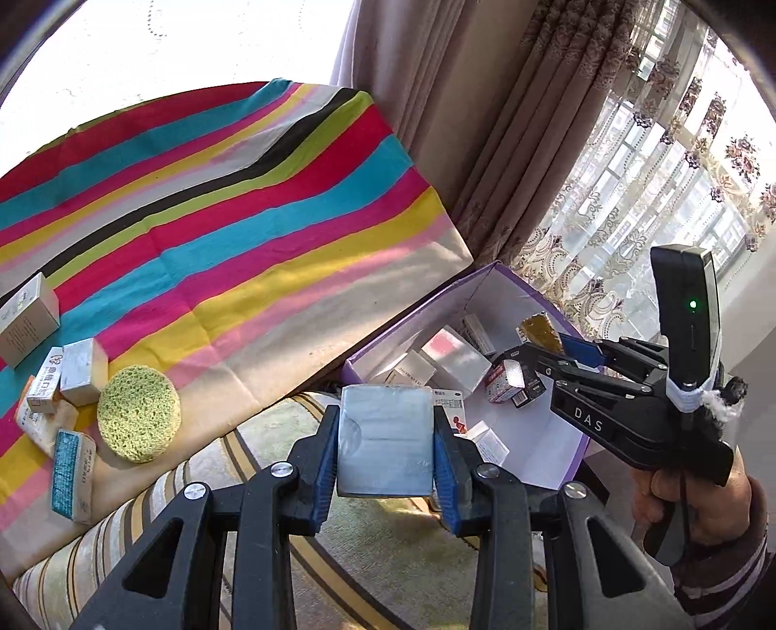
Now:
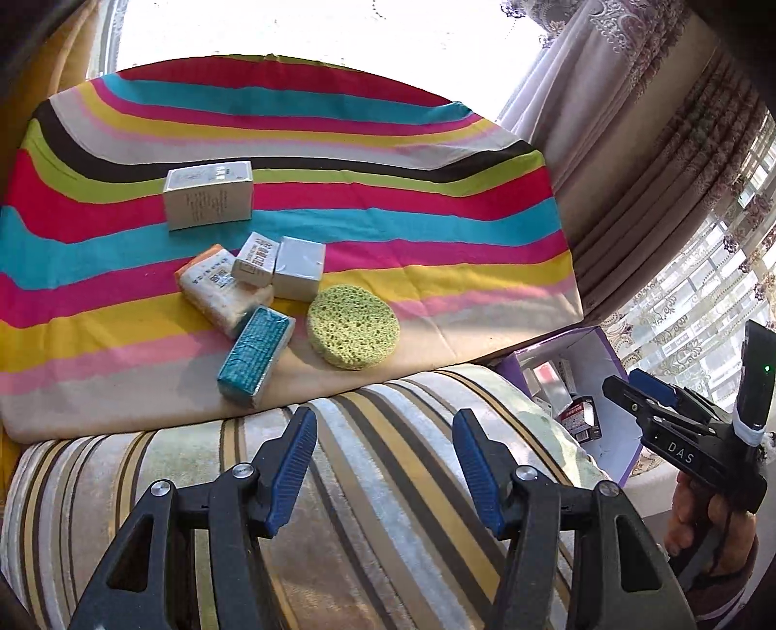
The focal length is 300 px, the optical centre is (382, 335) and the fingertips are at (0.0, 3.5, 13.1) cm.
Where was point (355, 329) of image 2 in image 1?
[135, 418]
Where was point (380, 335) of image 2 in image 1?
[156, 416]
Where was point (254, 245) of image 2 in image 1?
[46, 367]
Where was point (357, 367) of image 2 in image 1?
[147, 459]
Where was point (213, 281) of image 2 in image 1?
[31, 418]
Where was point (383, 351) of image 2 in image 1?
[160, 435]
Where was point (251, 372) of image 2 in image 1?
[65, 498]
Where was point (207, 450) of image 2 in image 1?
[61, 572]
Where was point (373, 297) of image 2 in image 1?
[148, 371]
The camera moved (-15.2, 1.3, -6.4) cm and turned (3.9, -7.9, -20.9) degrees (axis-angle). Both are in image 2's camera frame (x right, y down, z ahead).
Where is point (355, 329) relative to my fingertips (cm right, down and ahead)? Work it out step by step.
Match in image 1: (135, 418)
Lens distortion: too large to triangulate
Depth ~ 24.6 cm
Right of the camera = (x - centre x) * depth / focal length = (355 - 382) * 24.6 / 300 = -2.2 cm
Down from the camera = (y - centre y) * depth / focal length = (329 - 335) * 24.6 / 300 = -0.5 cm
From the fingertips = (right, down, depth) - fingertips = (-2.2, -0.5, 24.6) - (0.0, 3.5, 13.1) = (-2.2, -4.0, 11.5) cm
Would closing now pinch that exact spot? no
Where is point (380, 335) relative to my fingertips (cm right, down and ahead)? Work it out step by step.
Match in image 1: (156, 416)
Lens distortion: too large to triangulate
Depth ~ 25.1 cm
Right of the camera = (x - centre x) * depth / focal length = (380 - 382) * 25.1 / 300 = -0.2 cm
Down from the camera = (y - centre y) * depth / focal length = (335 - 335) * 25.1 / 300 = 0.0 cm
From the fingertips = (right, down, depth) - fingertips = (-0.2, 0.0, 25.1) - (0.0, 3.5, 13.1) = (-0.2, -3.5, 12.0) cm
Would closing now pinch that exact spot? no
